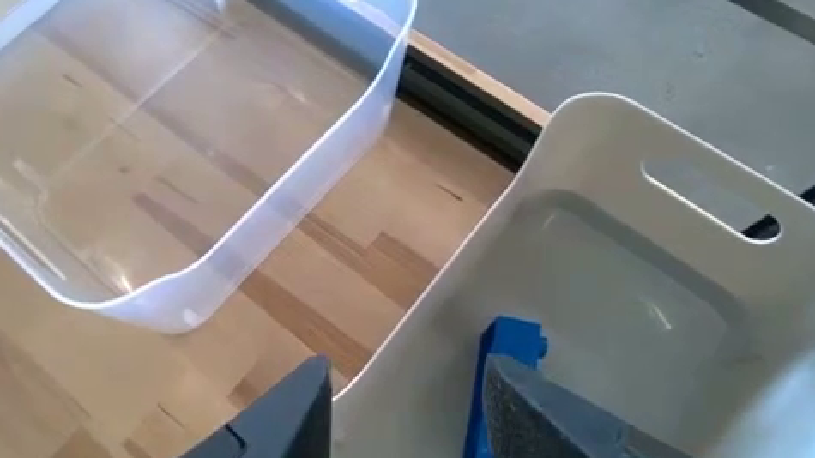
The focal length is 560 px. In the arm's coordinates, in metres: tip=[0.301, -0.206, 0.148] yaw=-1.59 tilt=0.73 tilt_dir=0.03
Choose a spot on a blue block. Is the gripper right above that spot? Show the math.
Blue block: at (512, 338)
Where the gripper would land: (399, 448)
Gap right in the picture: about 0.048 m
Gap up in the picture: about 0.042 m
Picture right, in the arm's axes = (cos(yaw), sin(yaw)) = (cos(-1.59), sin(-1.59)) = (-0.019, -1.000)
Picture up, in the arm's axes = (-sin(yaw), cos(yaw)) = (1.000, -0.019)
Move = gap right * picture right + gap up * picture up = 0.048 * (-0.019, -1.000) + 0.042 * (1.000, -0.019) = (0.041, -0.049) m
Goal = tip + move = (0.301, -0.206) + (0.041, -0.049) = (0.342, -0.255) m
Length of the move = sqrt(0.041^2 + (-0.049)^2) = 0.064 m
Lined up (within 0.02 m)? 0.064 >= 0.02, so no
